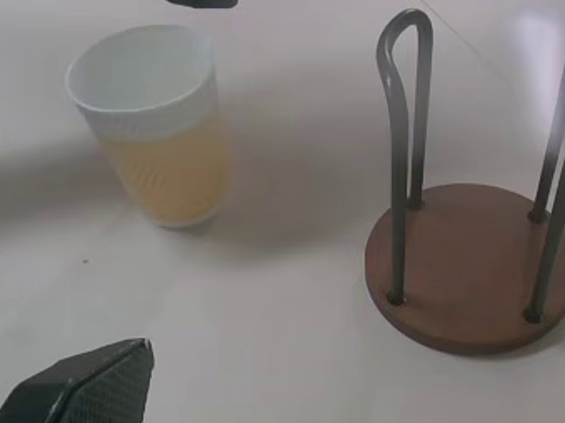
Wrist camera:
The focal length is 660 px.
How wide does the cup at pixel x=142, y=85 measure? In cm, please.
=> About 6.0 cm
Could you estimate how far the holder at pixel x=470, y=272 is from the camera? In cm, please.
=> About 32.2 cm
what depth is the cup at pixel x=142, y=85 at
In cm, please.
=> About 34.1 cm
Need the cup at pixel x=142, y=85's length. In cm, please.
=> About 10.1 cm
